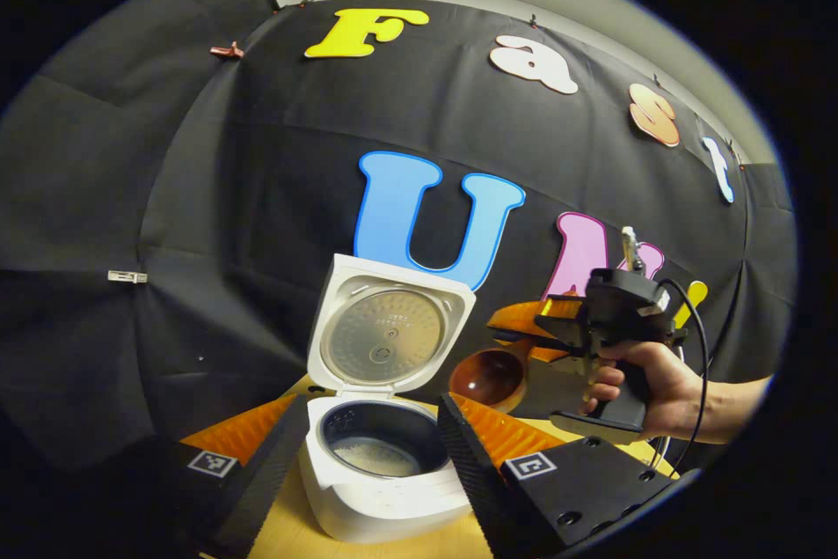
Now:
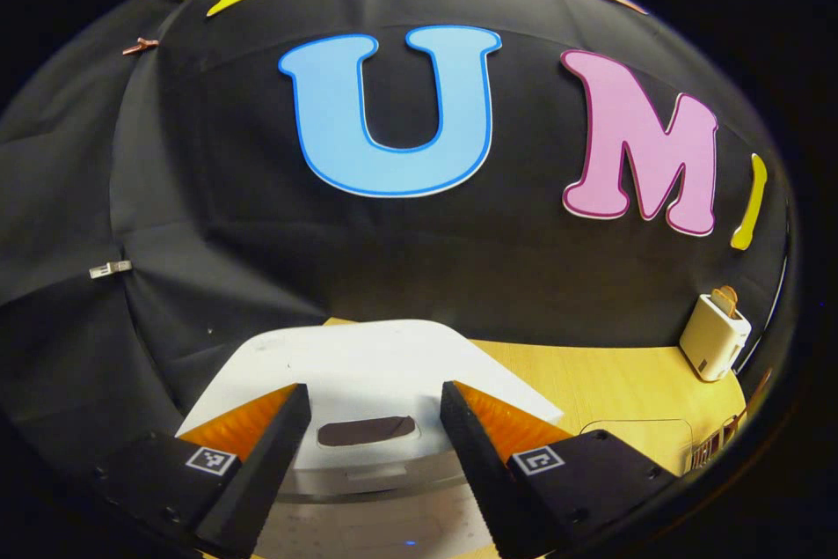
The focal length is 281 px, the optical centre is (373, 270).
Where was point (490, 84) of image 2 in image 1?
[502, 234]
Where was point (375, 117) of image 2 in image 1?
[417, 238]
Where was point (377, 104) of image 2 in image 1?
[422, 228]
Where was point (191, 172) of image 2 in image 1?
[235, 215]
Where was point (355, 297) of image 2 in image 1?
hidden
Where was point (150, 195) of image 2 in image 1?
[188, 221]
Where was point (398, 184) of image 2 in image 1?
hidden
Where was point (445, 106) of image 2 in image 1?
[467, 244]
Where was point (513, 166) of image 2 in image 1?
[494, 293]
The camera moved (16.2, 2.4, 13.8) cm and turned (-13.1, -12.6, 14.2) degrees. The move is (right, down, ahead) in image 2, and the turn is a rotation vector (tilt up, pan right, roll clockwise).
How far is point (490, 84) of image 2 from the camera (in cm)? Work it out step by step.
Match in image 1: (502, 234)
Lens distortion: too large to triangulate
Estimated depth: about 27.5 cm
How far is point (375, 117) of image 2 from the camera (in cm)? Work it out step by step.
Match in image 1: (417, 238)
Lens distortion: too large to triangulate
Estimated depth: about 34.8 cm
